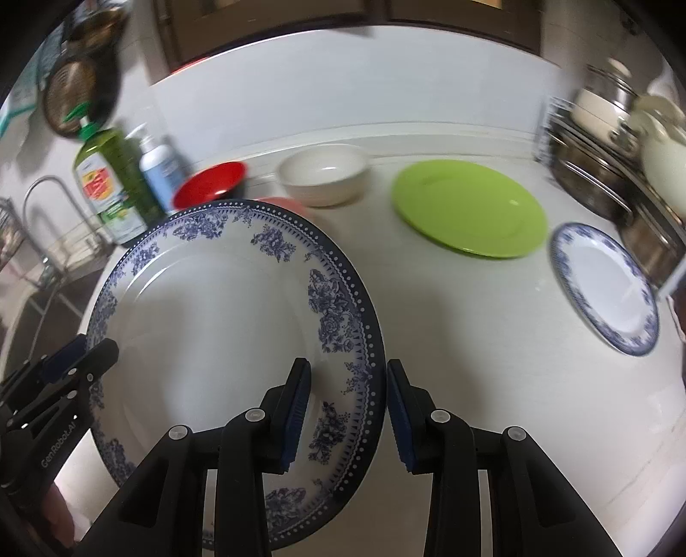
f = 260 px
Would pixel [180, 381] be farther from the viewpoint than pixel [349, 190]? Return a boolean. false
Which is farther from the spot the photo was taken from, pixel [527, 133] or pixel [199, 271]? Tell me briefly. When pixel [527, 133] and pixel [199, 271] are compared by camera distance, the farther is pixel [527, 133].
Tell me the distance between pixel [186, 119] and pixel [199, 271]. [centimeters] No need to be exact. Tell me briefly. Between pixel [186, 119] and pixel [199, 271], the distance is 37 centimeters.
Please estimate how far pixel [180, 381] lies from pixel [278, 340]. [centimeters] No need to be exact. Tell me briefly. The 3D distance between pixel [180, 381] and pixel [278, 340] comes to 7 centimeters.
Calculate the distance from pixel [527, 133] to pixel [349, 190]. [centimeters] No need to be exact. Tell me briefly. The actual distance between pixel [527, 133] and pixel [349, 190] is close to 44 centimeters.
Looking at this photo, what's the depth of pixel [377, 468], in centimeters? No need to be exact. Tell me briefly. Looking through the camera, pixel [377, 468] is about 16 centimeters away.
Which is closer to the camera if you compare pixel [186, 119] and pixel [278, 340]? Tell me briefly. Comparing pixel [186, 119] with pixel [278, 340], the nearer to the camera is pixel [278, 340].
